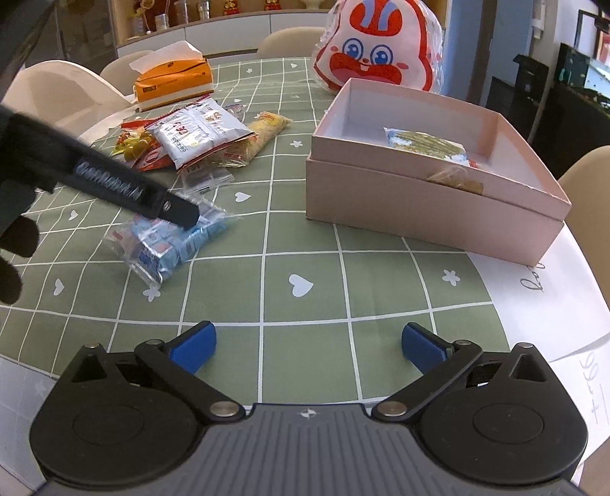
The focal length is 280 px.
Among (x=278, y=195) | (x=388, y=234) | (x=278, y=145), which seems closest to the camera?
(x=388, y=234)

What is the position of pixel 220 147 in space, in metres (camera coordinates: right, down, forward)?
(-0.086, -0.106, 0.252)

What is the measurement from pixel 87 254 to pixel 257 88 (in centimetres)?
44.3

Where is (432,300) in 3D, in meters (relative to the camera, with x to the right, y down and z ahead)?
(0.077, 0.027, 0.165)

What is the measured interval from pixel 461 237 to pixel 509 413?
0.549 ft

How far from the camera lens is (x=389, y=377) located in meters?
0.14

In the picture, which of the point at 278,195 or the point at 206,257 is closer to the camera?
the point at 206,257

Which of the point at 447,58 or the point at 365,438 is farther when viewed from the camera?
the point at 447,58

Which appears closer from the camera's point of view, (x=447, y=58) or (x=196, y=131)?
(x=196, y=131)

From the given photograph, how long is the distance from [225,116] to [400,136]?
18.2cm

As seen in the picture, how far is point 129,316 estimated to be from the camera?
0.16 m

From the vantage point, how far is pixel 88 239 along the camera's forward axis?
0.668ft

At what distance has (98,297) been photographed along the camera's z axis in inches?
6.45

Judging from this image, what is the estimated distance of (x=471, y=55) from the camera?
6.788 ft

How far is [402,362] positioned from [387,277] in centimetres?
5.7

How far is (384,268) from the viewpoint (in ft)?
0.60

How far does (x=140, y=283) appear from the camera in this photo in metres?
0.17

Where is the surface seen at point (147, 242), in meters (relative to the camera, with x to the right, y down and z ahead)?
(-0.109, -0.010, 0.171)

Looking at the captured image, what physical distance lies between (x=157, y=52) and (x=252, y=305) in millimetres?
556

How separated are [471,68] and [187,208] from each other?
3.35 metres

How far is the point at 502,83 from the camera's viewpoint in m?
1.46

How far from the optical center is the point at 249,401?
0.421ft

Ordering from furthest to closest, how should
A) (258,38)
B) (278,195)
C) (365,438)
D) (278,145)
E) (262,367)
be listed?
1. (258,38)
2. (278,145)
3. (278,195)
4. (262,367)
5. (365,438)
